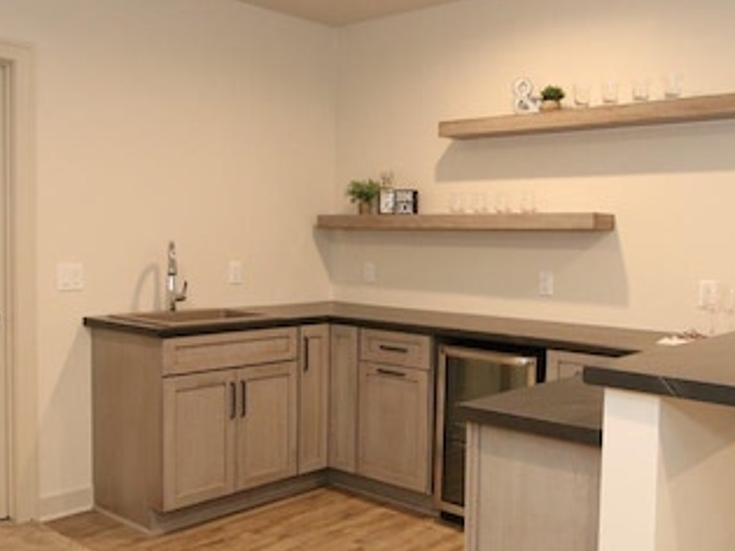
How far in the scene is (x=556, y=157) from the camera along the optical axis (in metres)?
4.09

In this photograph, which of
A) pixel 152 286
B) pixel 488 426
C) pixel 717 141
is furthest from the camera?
pixel 152 286

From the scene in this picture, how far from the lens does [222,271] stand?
4.57m

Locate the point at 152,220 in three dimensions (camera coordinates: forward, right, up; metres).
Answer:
(4.25, -1.08, 0.28)

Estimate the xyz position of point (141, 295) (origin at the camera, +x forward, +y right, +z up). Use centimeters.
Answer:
(423, -113, -10)

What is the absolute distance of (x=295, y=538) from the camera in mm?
3687

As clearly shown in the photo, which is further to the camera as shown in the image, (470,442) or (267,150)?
(267,150)

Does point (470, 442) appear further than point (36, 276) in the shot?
No

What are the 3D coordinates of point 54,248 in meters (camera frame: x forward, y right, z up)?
(3.89, -1.42, 0.12)

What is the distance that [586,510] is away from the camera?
1866 mm

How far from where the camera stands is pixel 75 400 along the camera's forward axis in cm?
401

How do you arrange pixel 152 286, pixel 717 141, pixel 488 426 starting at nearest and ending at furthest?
pixel 488 426 → pixel 717 141 → pixel 152 286

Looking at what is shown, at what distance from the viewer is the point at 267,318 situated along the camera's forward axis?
13.2 ft

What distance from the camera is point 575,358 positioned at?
3384mm

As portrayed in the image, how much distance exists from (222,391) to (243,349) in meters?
0.22

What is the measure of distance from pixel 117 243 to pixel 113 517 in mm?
1290

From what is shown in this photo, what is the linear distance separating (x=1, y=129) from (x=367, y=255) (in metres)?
2.11

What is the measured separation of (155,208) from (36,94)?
0.78 meters

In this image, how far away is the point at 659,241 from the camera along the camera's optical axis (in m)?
3.71

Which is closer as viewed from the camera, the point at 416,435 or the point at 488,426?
the point at 488,426

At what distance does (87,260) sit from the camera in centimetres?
401

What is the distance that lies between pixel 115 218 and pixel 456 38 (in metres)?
2.03

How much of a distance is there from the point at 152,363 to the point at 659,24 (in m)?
2.73
